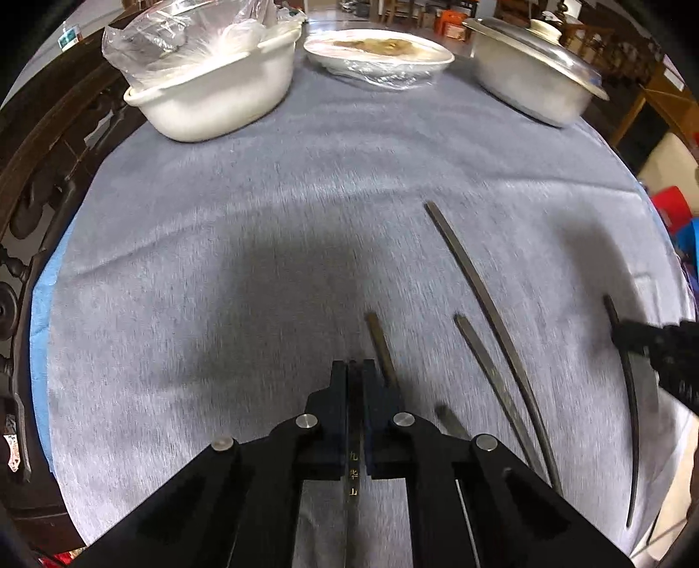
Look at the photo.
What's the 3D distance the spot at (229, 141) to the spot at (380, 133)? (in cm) 14.1
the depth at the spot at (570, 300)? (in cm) 14.9
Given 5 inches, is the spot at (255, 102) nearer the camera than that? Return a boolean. false
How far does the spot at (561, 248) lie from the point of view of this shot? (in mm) 165
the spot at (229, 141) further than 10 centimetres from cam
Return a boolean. true
